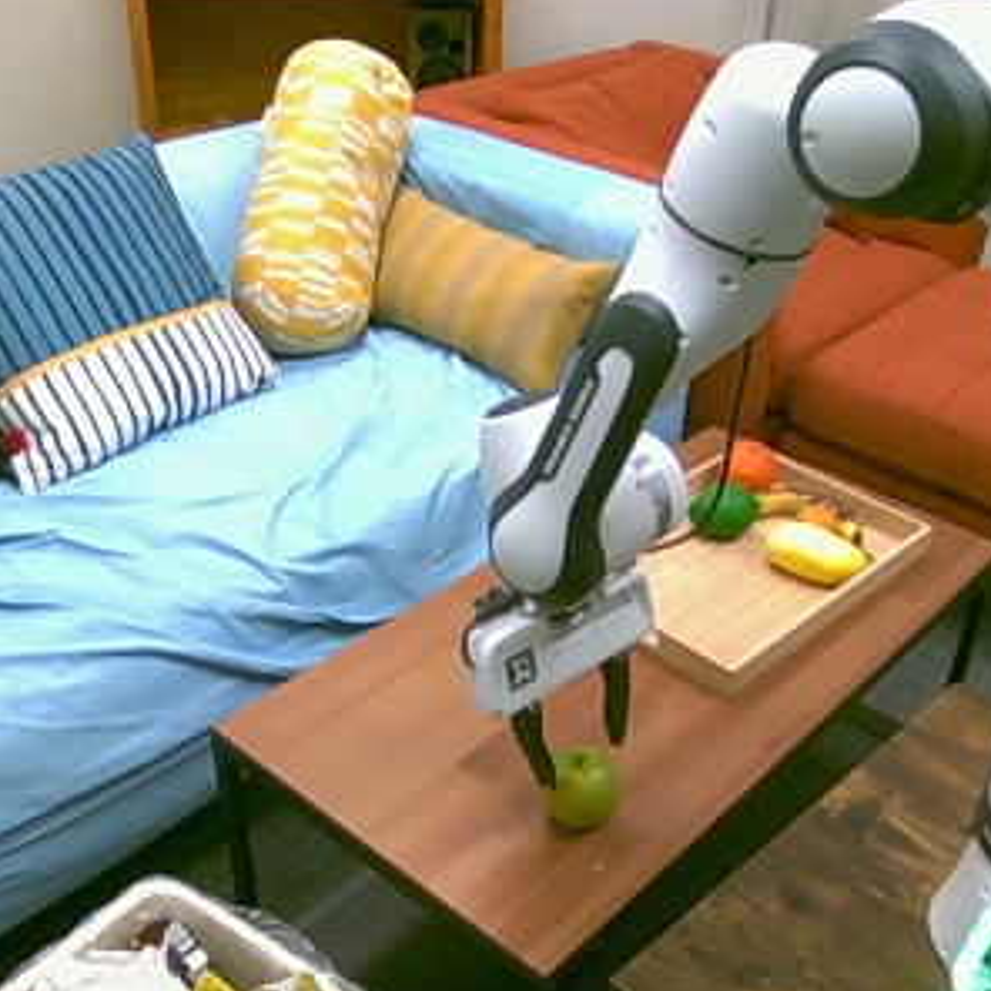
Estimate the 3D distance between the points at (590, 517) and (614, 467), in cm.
4.3
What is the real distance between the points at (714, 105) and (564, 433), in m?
0.237
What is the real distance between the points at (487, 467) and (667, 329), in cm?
25.8
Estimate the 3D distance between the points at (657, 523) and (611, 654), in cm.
20.8
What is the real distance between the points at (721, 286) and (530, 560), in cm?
24.0
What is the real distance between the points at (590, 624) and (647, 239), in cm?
38.7
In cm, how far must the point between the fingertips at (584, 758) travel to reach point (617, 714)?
5.1
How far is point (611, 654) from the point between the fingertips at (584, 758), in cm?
10.1
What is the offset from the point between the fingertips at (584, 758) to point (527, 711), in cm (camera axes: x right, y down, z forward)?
-5.5, -5.0, -7.1
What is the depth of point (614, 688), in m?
1.218
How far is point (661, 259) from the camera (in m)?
0.883
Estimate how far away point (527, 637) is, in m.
1.130
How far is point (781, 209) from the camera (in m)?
0.838
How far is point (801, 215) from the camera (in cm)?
84.5
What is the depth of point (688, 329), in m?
0.880
